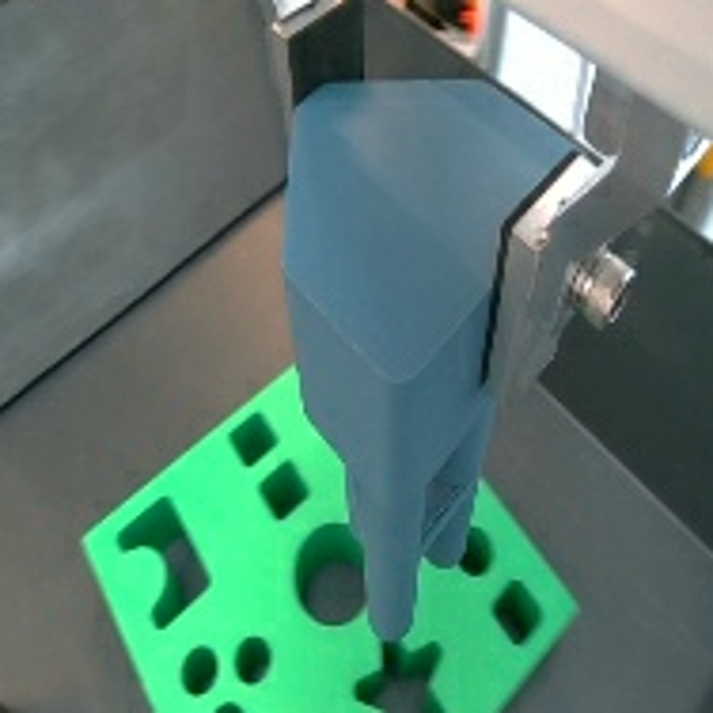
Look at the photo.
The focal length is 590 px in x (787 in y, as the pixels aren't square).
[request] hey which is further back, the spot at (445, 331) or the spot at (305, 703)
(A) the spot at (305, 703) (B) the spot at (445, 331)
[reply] (A)
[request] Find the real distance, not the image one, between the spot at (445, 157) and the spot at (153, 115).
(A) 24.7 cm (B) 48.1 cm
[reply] (B)
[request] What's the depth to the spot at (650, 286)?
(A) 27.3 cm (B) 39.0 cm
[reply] (B)
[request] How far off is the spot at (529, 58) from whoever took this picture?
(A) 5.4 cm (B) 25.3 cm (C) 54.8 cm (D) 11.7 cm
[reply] (C)
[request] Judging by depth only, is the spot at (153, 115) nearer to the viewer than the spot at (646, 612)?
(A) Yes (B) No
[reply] (B)
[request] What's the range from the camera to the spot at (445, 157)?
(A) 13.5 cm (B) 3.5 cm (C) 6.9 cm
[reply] (A)
